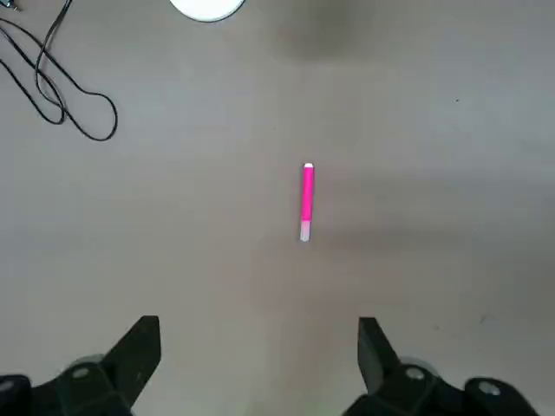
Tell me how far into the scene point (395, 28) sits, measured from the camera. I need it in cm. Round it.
53 cm
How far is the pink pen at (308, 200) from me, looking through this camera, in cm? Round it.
58 cm
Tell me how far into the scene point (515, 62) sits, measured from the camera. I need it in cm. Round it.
53 cm
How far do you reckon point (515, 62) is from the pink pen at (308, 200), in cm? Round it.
40 cm
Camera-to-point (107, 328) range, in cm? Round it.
64 cm
